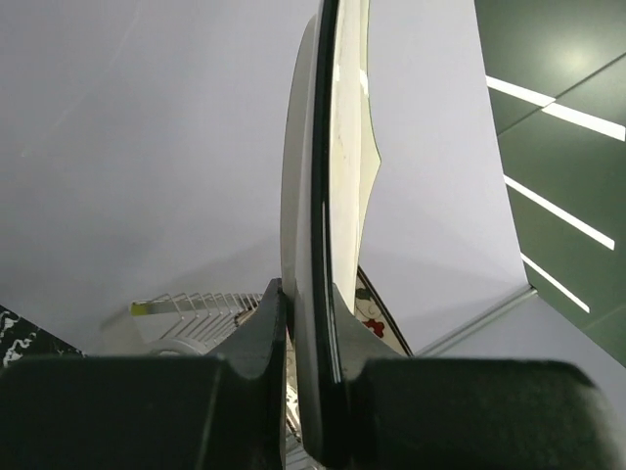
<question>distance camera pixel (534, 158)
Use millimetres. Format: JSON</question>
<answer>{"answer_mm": 1690}</answer>
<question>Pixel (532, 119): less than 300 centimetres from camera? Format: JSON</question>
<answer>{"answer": true}</answer>
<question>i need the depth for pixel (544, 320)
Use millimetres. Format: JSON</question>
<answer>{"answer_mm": 1017}</answer>
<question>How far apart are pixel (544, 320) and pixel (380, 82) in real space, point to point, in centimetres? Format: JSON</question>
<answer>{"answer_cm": 79.9}</answer>
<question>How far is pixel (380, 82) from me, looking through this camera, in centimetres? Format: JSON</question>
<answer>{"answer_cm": 63.0}</answer>
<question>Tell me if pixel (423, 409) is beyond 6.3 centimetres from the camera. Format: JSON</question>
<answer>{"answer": false}</answer>
